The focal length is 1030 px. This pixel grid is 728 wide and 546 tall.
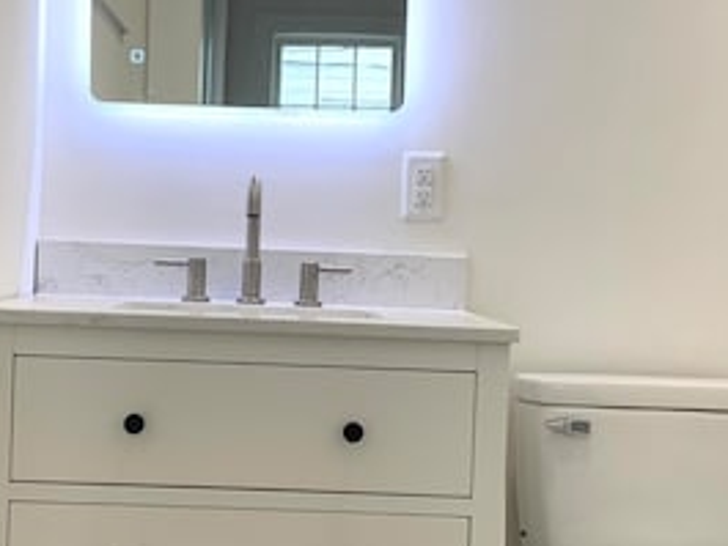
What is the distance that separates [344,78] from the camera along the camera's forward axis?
6.48 ft

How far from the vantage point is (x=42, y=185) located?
74.8 inches

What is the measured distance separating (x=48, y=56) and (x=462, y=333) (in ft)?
3.26

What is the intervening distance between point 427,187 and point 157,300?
0.55 meters

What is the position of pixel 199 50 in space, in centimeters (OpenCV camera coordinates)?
(-32, -43, 197)

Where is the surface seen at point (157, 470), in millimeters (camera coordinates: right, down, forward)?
(-291, 278, 1414)

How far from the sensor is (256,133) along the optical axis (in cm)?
195

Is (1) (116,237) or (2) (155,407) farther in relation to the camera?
(1) (116,237)

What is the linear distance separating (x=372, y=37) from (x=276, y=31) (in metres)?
0.18

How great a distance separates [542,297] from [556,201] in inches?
7.2

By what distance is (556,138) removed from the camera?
198cm

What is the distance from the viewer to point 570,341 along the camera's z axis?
1972mm

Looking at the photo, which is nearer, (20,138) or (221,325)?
(221,325)

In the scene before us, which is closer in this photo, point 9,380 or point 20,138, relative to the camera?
point 9,380

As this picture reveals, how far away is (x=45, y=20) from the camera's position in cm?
190

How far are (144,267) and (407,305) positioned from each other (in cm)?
50

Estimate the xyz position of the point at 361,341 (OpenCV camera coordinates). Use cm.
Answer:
(-1, 10, 145)

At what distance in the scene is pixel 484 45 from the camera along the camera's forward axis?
77.8 inches

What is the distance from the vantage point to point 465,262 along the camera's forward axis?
195 cm

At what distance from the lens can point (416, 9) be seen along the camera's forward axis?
1.97 metres

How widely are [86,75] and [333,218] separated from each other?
1.78 ft
